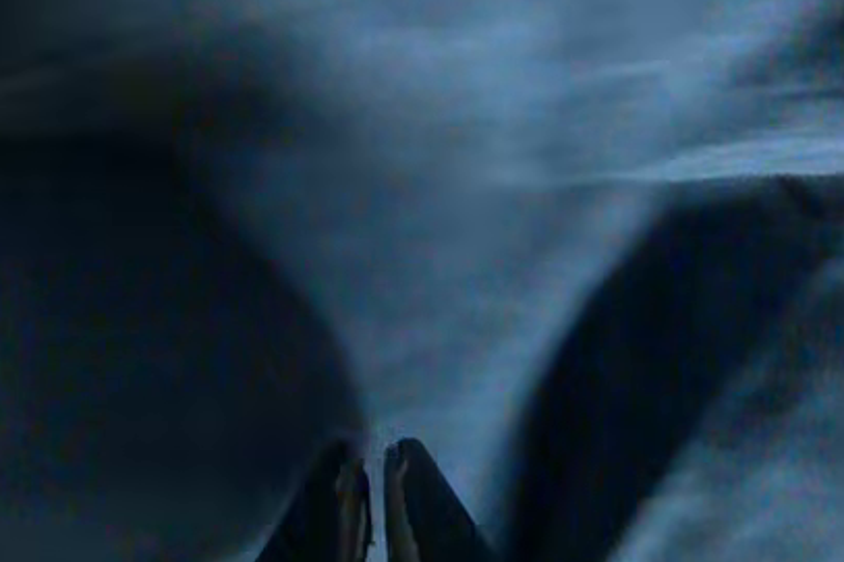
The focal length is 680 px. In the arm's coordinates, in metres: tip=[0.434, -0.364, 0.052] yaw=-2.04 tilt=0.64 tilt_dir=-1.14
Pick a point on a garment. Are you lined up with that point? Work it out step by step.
Garment: pixel (446, 59)
Where the gripper would land if it went straight down: (302, 424)
Error right in the image ≈ 0.034 m
Error up in the image ≈ 0.073 m
Image right, in the arm's axes = (cos(yaw), sin(yaw)) = (cos(-2.04), sin(-2.04)) = (-0.452, -0.892)
Image up, in the arm's axes = (-sin(yaw), cos(yaw)) = (0.892, -0.452)
Move = error right × image right + error up × image up = 0.034 × (-0.452, -0.892) + 0.073 × (0.892, -0.452) = (0.050, -0.063) m
New position = tip + move = (0.434, -0.364) + (0.050, -0.063) = (0.484, -0.427) m
Length of the move = √(0.050² + (-0.063)²) = 0.080 m
Lined up (within 0.02 m)? 0.080 ≥ 0.02, so no
